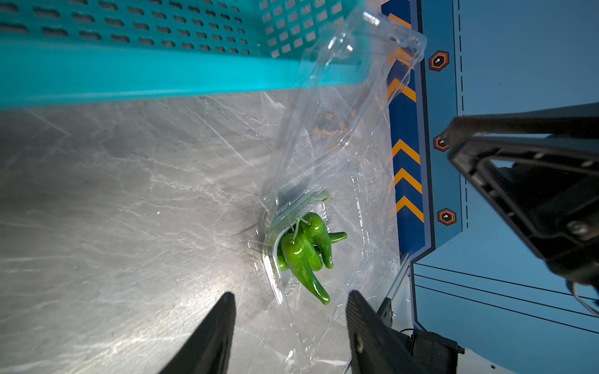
Fingertip proximity: the glossy slender green pepper at [296, 248] or the teal basket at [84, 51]?
a) the glossy slender green pepper
b) the teal basket

b

